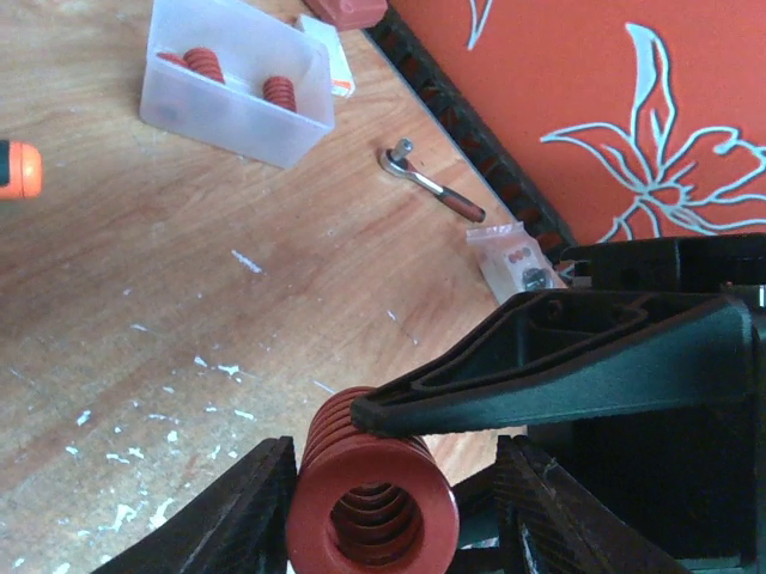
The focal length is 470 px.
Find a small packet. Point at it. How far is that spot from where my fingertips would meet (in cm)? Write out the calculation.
Where the fingertips would meet: at (394, 456), depth ≈ 9.5 cm
Small packet: at (515, 266), depth ≈ 52.5 cm
Ahead = object depth − fingertip depth = 52.5 − 9.5 = 43.0 cm
Right of the fingertips ≈ 13.9 cm
Down from the fingertips ≈ -6.4 cm
Total distance = √(ahead² + right² + down²) = √(43.0² + 13.9² + (-6.4)²) = 45.6 cm
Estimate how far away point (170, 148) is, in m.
0.37
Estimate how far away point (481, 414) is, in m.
0.09
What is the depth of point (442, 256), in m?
0.52
